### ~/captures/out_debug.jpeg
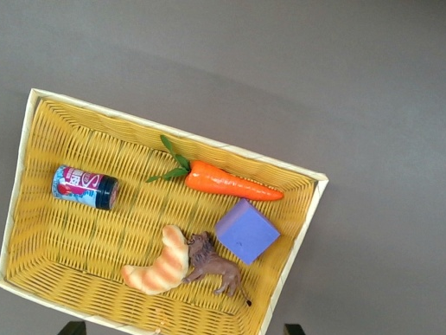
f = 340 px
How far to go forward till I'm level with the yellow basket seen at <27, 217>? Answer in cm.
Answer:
roughly 30.9 cm
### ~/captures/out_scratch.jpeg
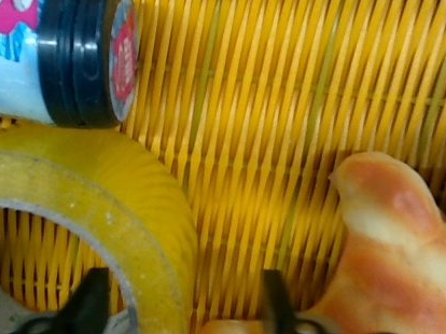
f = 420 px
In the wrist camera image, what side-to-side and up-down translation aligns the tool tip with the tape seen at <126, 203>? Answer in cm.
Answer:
left 1.5 cm; up 4.5 cm
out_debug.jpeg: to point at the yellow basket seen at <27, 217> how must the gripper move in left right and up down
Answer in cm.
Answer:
left 24.4 cm; up 1.2 cm
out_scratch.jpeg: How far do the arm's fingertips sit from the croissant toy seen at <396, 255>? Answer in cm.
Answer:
roughly 7.9 cm
